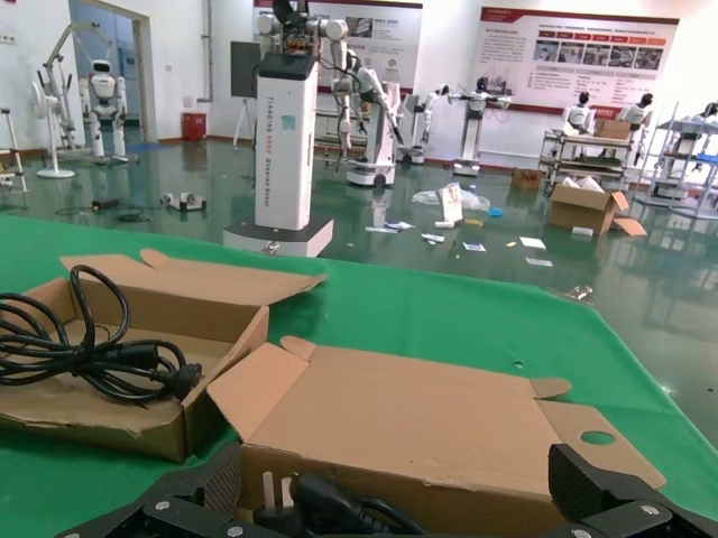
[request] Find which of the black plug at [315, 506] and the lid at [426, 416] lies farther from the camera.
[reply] lid
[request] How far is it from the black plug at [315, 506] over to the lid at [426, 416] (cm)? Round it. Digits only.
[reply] 14
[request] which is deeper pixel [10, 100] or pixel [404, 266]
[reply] pixel [10, 100]
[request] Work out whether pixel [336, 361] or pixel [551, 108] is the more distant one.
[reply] pixel [551, 108]
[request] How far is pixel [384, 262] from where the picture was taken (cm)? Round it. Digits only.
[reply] 308
